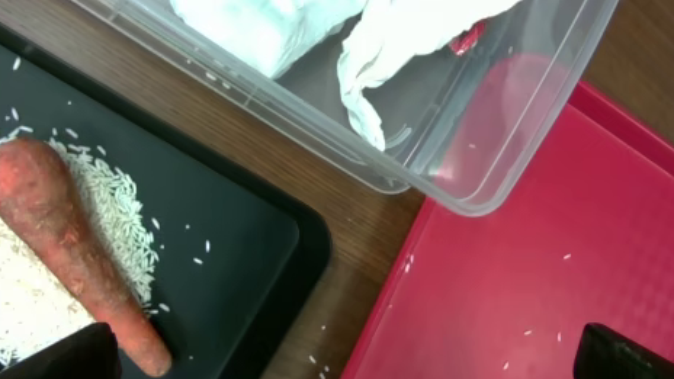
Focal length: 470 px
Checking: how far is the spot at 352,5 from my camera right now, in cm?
It's 26.6 centimeters away.
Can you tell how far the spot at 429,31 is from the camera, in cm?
It's roughly 27.9 centimeters from the lens.
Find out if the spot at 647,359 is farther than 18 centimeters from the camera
no
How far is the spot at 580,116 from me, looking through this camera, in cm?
Around 34.7 centimeters.
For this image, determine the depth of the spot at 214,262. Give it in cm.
Its depth is about 28.5 centimeters.
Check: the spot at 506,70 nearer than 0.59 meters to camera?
yes
